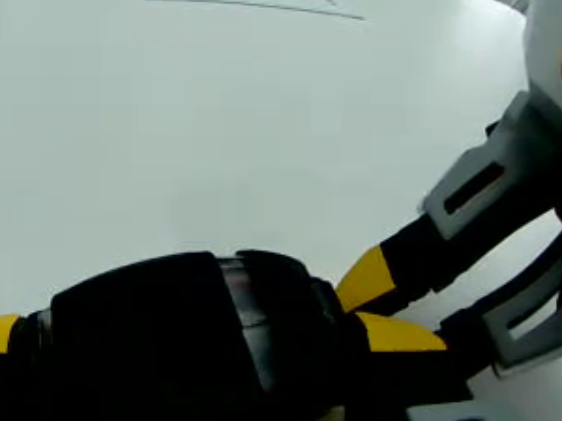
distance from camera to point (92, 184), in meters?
About 0.182 m from the camera.

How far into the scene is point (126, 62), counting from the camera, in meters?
Estimated at 0.257 m.

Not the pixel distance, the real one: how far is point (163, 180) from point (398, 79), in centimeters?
27.8 cm or so.

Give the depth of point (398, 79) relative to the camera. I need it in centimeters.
I'd estimate 37.6 cm.

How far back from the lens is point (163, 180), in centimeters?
Maybe 19.9 cm.

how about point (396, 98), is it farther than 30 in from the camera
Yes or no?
no

